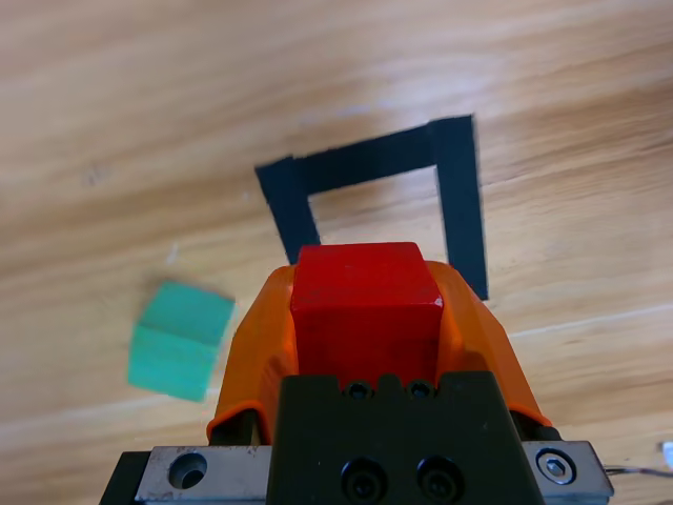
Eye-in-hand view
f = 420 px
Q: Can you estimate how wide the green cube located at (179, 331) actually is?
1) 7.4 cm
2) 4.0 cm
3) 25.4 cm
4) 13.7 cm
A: 2) 4.0 cm
